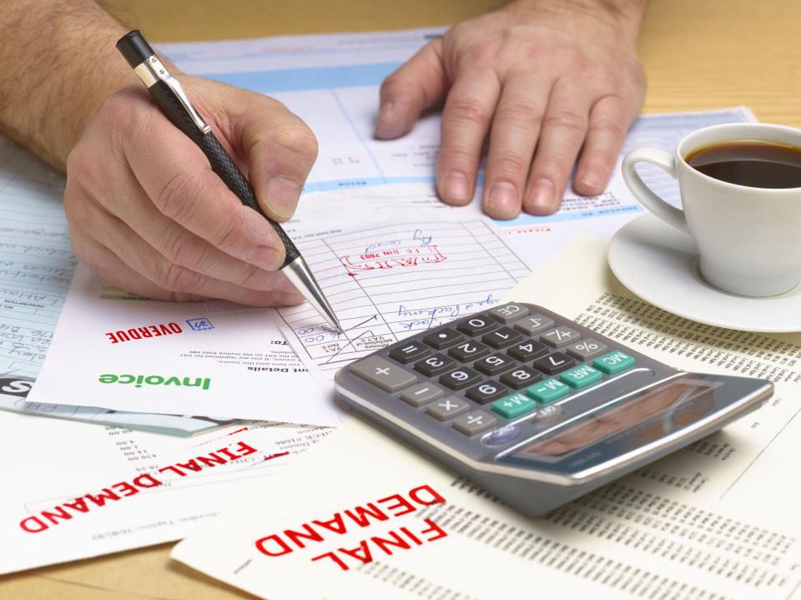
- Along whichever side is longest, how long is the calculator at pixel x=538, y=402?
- About 14 cm
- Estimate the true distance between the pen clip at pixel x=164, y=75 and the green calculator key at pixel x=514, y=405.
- About 17 cm
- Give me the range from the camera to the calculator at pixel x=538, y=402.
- About 41 cm
